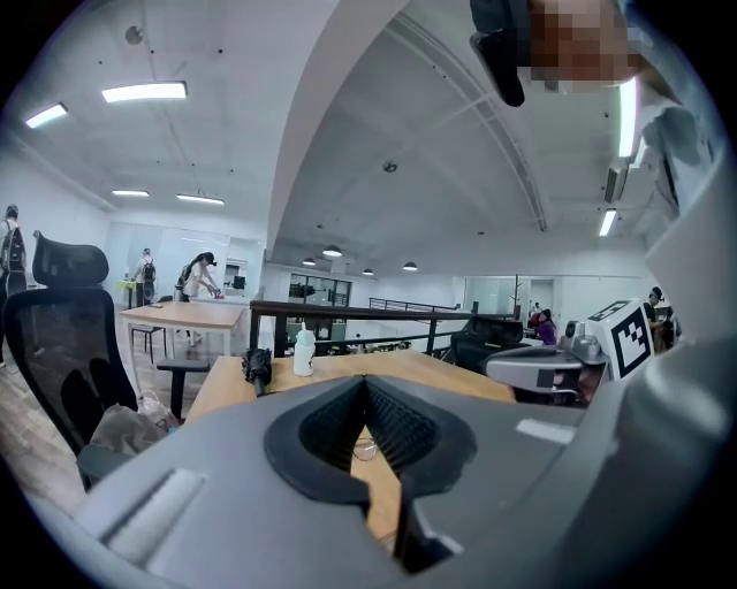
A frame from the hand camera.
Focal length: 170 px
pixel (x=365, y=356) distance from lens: 99.3 cm
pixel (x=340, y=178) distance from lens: 319.2 cm
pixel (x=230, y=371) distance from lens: 54.7 cm
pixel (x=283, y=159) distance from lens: 118.7 cm
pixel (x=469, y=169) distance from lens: 251.0 cm
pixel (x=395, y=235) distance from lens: 535.3 cm
